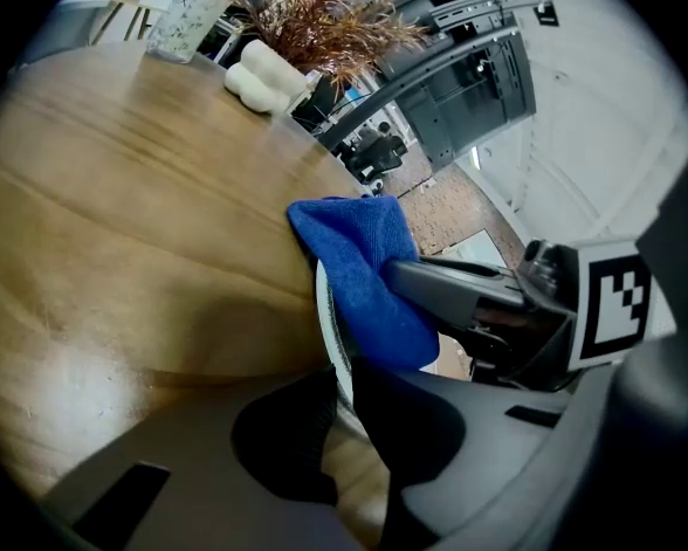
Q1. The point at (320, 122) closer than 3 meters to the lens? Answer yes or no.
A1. Yes.

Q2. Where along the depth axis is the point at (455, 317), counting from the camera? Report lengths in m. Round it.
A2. 0.10

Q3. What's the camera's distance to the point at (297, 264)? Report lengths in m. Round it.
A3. 0.13

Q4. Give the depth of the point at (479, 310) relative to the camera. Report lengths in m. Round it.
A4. 0.09

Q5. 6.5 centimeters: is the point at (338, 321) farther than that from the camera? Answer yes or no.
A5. Yes.

